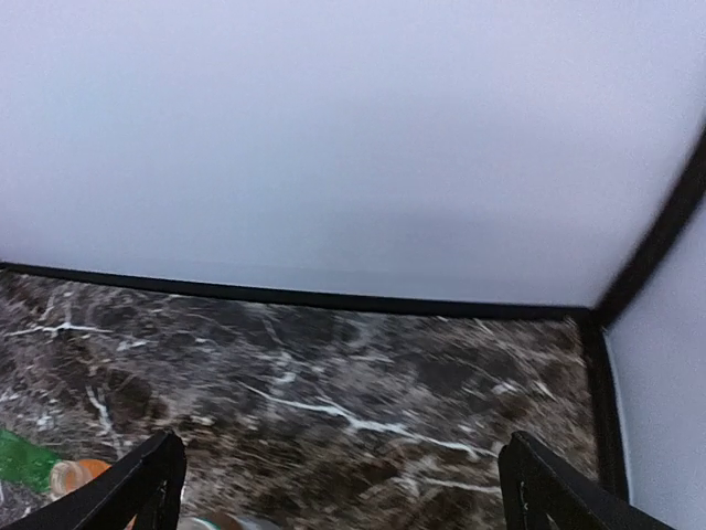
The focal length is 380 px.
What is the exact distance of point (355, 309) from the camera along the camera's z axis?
0.488 meters

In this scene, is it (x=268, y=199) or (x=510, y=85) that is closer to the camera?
(x=510, y=85)

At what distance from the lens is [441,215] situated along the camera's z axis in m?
0.389

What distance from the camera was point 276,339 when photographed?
0.460 m

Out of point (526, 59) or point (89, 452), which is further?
point (89, 452)

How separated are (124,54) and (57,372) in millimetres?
444

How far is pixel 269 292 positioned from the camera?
1.688ft

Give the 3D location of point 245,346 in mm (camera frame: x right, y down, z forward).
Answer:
(-122, 100, 456)

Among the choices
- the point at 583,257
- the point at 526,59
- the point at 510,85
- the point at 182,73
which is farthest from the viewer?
the point at 583,257

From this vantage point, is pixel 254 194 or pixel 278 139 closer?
pixel 278 139

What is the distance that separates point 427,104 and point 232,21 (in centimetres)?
17.9

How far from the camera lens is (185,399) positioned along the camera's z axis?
0.411 m

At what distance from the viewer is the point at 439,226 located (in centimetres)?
40.2

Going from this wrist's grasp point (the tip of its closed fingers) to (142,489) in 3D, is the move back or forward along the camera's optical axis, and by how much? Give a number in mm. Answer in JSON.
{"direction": "back", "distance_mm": 24}

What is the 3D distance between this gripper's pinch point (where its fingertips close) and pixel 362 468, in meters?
0.303

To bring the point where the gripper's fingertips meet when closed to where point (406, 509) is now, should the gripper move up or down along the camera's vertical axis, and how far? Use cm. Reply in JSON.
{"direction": "down", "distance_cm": 19.1}

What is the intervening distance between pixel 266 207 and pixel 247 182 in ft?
0.120

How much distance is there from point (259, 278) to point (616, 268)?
0.492m

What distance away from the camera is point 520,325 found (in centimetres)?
44.7

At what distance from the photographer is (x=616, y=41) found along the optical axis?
0.214 meters

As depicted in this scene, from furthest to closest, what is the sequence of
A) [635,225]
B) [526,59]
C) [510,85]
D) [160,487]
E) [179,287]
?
[179,287]
[635,225]
[510,85]
[526,59]
[160,487]

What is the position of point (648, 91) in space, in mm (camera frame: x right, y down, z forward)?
(274, -157, 236)

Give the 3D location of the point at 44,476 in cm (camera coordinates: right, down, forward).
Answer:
(-38.7, 27.2, 33.0)

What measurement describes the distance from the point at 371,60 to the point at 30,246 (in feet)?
2.280

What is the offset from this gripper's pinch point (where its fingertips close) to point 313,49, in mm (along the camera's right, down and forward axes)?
(-24, -227, 178)

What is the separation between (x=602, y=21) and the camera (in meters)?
0.206

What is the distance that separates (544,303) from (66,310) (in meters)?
0.741
